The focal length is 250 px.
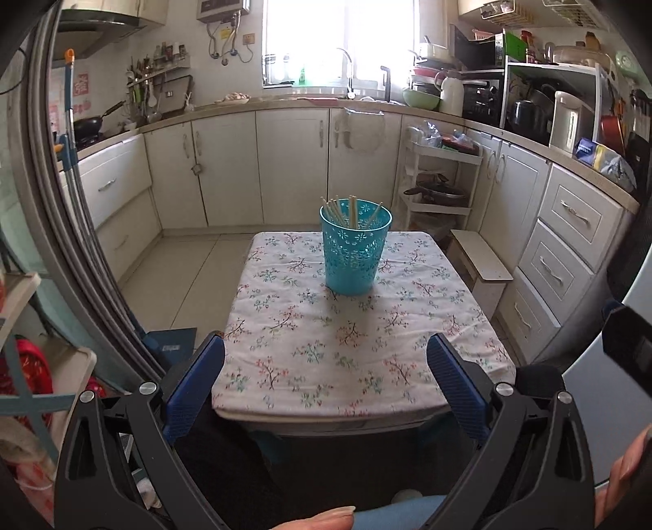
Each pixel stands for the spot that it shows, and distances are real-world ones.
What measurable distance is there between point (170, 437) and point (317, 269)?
0.508 meters

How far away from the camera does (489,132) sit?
2.801 feet

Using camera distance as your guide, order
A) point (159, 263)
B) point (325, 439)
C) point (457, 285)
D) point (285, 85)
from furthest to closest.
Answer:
point (285, 85), point (159, 263), point (325, 439), point (457, 285)

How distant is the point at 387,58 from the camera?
128.4 cm

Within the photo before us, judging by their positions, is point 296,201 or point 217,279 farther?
point 296,201

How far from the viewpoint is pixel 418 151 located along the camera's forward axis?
94.8 cm

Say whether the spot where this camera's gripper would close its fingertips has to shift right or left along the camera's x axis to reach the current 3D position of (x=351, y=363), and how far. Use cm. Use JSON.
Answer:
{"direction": "right", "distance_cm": 4.3}

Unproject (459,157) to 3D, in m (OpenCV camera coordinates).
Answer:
(0.611, -0.487, 0.940)

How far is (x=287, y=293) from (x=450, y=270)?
38.5 cm

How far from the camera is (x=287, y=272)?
1.784ft

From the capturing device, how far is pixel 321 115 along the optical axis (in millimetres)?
1069

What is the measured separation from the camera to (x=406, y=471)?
50.0cm

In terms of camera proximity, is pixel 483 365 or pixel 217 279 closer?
pixel 483 365

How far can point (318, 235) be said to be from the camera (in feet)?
2.193

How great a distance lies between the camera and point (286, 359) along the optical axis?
0.370 metres

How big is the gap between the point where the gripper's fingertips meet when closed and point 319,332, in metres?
0.300

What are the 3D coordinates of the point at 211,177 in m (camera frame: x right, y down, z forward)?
(-0.626, -0.487, 1.233)

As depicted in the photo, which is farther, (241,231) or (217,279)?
(241,231)

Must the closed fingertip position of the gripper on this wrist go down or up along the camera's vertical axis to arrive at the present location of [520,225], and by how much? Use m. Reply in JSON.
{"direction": "up", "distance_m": 0.190}

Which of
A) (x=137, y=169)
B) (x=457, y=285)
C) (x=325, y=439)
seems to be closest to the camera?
(x=457, y=285)

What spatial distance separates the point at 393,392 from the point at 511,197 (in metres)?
0.944

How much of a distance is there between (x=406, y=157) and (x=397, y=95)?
2.477 feet

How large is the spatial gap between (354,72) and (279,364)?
1.820 meters

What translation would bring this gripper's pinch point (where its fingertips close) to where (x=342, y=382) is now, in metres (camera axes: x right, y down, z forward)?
(0.028, 0.137, 0.209)

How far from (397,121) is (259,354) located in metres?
1.208

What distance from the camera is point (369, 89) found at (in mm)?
1412

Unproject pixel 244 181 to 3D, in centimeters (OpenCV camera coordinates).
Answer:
(-43.2, -45.5, 126.5)
